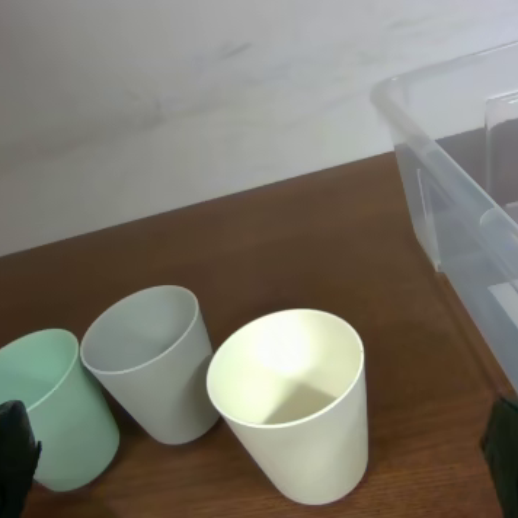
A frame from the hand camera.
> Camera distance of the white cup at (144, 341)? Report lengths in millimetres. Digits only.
332
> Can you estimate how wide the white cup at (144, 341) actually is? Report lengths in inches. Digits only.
2.6
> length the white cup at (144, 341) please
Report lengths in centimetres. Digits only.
10.1
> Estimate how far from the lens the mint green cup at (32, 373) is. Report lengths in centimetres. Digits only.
32.5
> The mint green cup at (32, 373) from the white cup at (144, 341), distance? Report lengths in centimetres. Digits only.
7.9
